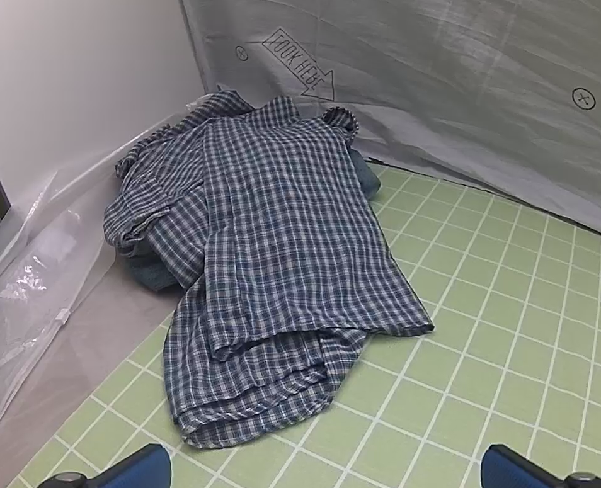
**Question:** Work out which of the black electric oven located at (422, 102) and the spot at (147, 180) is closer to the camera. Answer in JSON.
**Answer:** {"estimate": null}

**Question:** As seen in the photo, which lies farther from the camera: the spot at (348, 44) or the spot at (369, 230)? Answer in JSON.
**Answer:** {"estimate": "spot at (348, 44)"}

